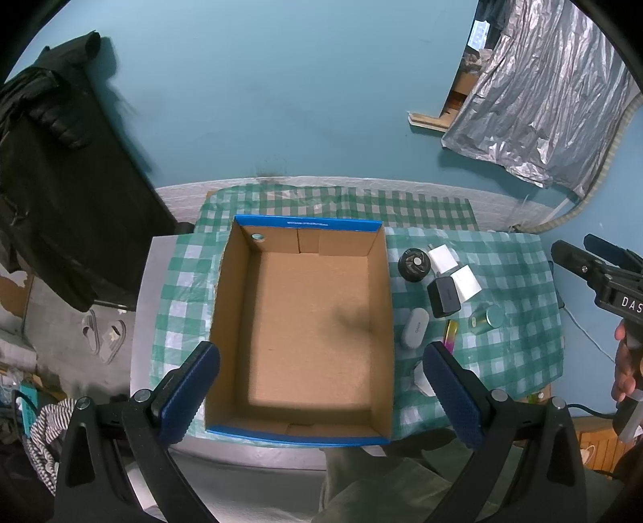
<question>The surface at 345,103 and the surface at 286,287: which one is nearer to the camera? Tell me briefly.</question>
<answer>The surface at 286,287 is in front.</answer>
<question>Which lies at a shorter distance from the camera: the surface at 347,307 or the surface at 351,63? Tell me briefly.</question>
<answer>The surface at 347,307, it seems.</answer>
<question>What's the distance from my viewpoint to the surface at 305,307, in centimeters? Tell me briefly.</question>
<answer>Roughly 40.6 centimetres from the viewpoint.</answer>
<question>Estimate depth: the surface at 118,308. Measure in centimeters. Tell me briefly.</question>
<answer>It's about 106.6 centimetres away.</answer>
<question>Distance from the surface at 305,307 to the surface at 347,307, in centimeters? Tell me briefly.</question>
<answer>It's about 7.0 centimetres.</answer>
